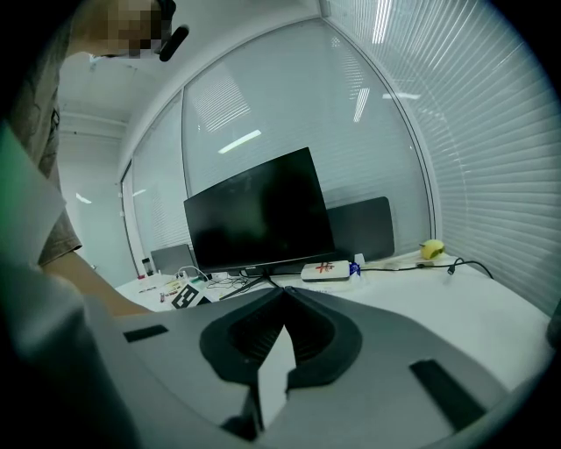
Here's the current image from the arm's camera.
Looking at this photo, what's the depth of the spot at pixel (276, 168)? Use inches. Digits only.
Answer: 16.7
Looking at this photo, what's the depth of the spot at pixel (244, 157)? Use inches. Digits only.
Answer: 24.1
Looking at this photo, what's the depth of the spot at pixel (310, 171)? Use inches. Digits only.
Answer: 15.6
